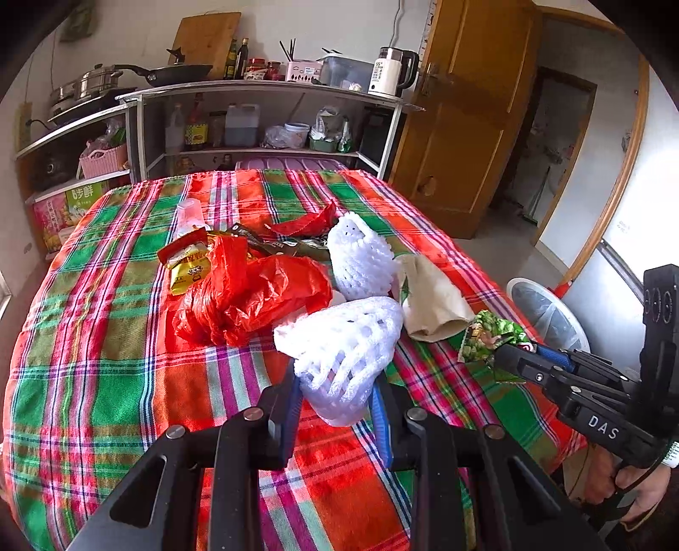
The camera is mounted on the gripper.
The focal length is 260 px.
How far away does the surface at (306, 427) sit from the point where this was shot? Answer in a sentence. Measured from the camera, the surface at (306, 427) is 14.9 cm away.
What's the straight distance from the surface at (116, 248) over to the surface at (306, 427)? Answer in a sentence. A string stretched from the surface at (116, 248) to the surface at (306, 427) would measure 29.9 cm.
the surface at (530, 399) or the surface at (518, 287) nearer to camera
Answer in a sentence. Of the surface at (530, 399) and the surface at (518, 287), the lower depth value goes to the surface at (530, 399).
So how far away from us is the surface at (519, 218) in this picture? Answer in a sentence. The camera sees the surface at (519, 218) at a depth of 272.1 cm.
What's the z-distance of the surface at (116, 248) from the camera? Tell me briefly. The depth of the surface at (116, 248) is 23.0 cm.
